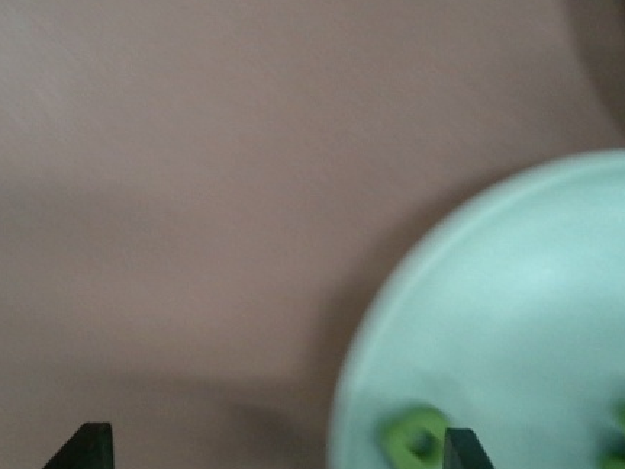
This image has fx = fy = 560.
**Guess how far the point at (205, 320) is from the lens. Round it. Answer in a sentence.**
The camera is separated from the point at (205, 320) by 20 cm.

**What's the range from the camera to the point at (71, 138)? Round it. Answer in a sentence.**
The depth of the point at (71, 138) is 19 cm.

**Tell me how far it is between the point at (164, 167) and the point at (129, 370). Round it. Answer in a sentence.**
The 3D distance between the point at (164, 167) and the point at (129, 370) comes to 7 cm.

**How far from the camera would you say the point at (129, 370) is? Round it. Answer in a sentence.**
The point at (129, 370) has a depth from the camera of 20 cm.

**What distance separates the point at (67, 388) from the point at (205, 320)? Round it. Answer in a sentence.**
As the crow flies, the point at (67, 388) to the point at (205, 320) is 5 cm.

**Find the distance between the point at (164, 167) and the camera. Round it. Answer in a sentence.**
Seen from the camera, the point at (164, 167) lies at a depth of 19 cm.

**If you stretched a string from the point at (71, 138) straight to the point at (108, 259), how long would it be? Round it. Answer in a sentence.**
The point at (71, 138) and the point at (108, 259) sit about 4 cm from each other.

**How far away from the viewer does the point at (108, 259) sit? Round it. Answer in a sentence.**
The point at (108, 259) sits 19 cm from the camera.

